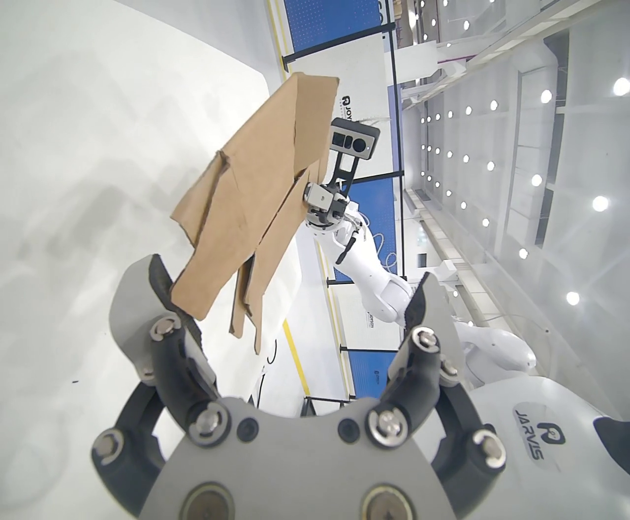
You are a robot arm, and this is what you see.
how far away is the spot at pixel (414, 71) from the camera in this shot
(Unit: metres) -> About 3.606 metres.
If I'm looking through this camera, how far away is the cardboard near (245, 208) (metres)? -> About 0.132 metres.
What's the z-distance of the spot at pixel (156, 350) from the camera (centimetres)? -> About 7.3 centimetres.
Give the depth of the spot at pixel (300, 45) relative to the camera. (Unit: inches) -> About 95.8 inches.
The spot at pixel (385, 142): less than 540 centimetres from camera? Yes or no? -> Yes.
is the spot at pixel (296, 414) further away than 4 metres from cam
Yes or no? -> No.
